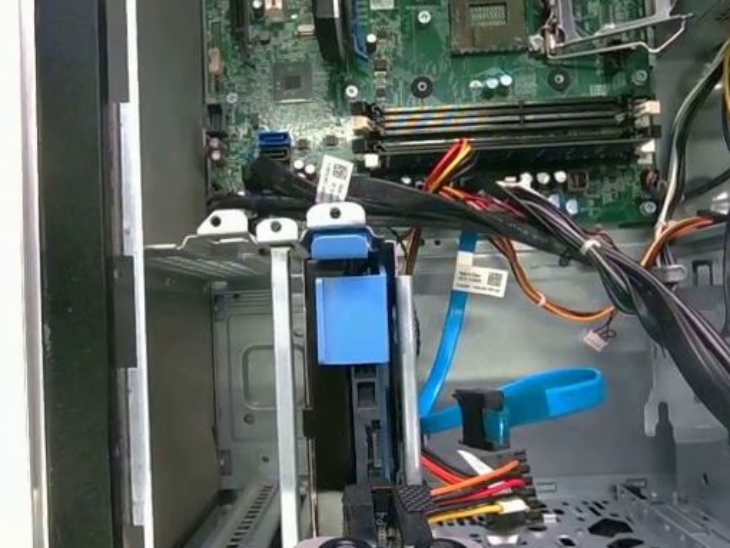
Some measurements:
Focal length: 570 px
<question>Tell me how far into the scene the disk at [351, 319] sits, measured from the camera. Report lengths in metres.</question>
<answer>0.169 meters</answer>
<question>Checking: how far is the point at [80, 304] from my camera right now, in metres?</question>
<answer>0.153 meters</answer>
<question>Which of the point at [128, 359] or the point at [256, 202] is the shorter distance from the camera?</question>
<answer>The point at [128, 359]</answer>
